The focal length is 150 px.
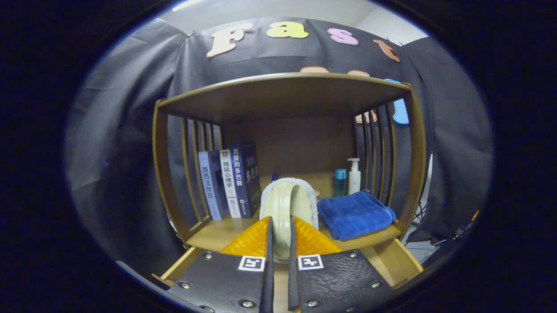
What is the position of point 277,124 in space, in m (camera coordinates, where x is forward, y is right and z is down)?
(0.566, -0.006, -0.147)

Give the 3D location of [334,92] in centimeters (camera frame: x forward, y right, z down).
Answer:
(27.7, 12.1, -16.2)

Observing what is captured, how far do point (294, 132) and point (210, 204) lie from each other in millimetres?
422

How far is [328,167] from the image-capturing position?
562 millimetres

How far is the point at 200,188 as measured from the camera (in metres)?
0.390

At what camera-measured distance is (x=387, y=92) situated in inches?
8.81

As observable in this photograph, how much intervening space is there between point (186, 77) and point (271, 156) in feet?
2.271

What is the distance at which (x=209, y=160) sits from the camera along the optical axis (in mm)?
398

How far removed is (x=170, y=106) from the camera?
0.244 metres

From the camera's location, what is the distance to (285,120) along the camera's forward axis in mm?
563

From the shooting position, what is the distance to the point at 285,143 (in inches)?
22.44

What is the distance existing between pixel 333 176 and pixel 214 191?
447 millimetres

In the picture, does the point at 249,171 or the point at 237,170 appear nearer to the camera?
the point at 237,170

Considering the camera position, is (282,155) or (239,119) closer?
(239,119)

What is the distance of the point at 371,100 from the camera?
0.300 m

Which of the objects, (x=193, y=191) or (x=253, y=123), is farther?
(x=253, y=123)

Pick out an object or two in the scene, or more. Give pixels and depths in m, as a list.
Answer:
- folded blue towel (355,213): 0.299 m
- wooden countertop (216,236): 0.313 m
- white pump bottle (354,175): 0.464 m

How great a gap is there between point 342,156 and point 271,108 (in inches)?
13.93
